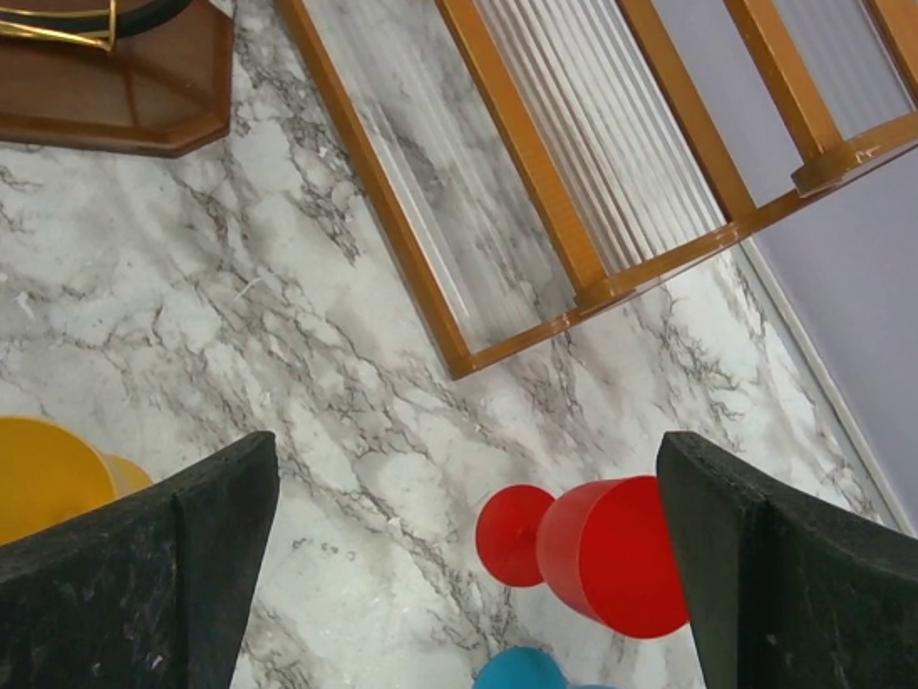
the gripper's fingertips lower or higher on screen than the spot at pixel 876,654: higher
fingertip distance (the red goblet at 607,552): 20.9 centimetres
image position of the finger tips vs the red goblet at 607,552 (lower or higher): higher
